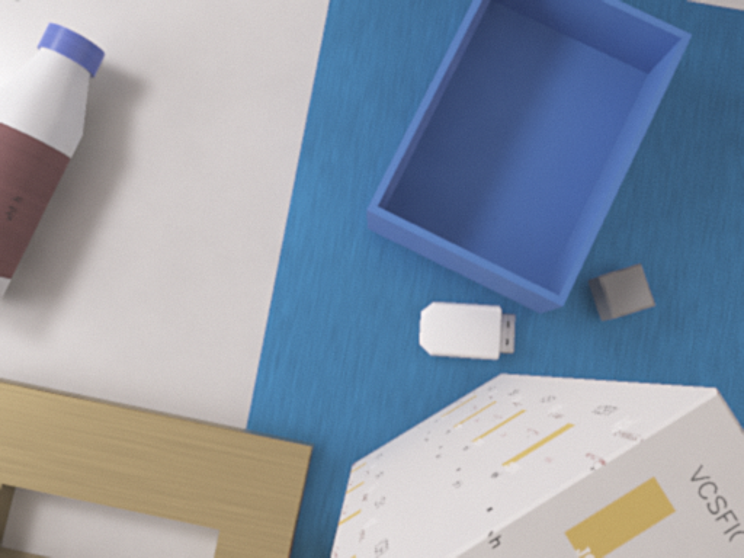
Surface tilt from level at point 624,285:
0 degrees
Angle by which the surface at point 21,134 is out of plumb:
71 degrees
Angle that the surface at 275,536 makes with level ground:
0 degrees
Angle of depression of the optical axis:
84 degrees
